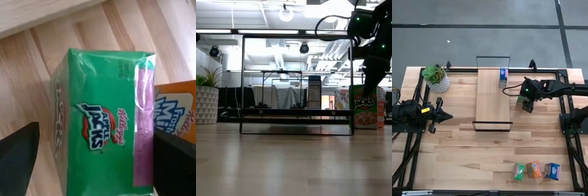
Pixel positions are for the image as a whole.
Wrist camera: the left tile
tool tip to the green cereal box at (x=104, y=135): 0.031 metres
